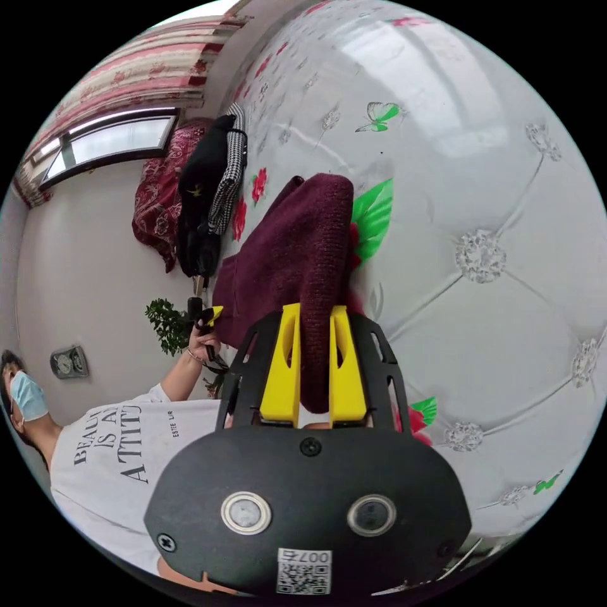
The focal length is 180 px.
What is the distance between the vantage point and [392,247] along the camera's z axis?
5.21 inches

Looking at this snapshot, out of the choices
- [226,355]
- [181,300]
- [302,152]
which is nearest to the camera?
[302,152]

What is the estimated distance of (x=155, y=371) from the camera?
126.4 cm

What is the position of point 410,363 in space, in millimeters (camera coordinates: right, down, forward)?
(89, 45, 131)

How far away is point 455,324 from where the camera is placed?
0.325ft

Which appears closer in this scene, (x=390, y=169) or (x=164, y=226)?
(x=390, y=169)

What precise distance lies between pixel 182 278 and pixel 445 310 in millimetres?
1828

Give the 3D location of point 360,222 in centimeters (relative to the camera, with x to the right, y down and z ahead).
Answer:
(5.4, -8.4, 15.4)

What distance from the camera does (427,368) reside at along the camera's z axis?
0.391 ft

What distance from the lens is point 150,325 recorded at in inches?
49.24

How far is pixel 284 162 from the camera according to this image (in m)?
0.248

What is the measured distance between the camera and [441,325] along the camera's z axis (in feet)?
0.356

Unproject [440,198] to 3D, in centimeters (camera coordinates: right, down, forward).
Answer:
(9.9, -8.1, 9.1)

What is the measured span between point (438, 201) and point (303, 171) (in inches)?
7.79

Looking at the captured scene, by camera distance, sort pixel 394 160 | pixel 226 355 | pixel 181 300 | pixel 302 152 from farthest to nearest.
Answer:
1. pixel 181 300
2. pixel 226 355
3. pixel 302 152
4. pixel 394 160

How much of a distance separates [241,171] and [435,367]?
609 mm

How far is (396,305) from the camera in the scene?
138 mm

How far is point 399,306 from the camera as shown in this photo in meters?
0.136

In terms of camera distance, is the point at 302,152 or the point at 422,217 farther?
the point at 302,152

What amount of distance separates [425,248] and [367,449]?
0.133 metres

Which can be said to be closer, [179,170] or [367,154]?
[367,154]

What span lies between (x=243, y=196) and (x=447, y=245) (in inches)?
20.06

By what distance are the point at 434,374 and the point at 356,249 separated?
0.132m
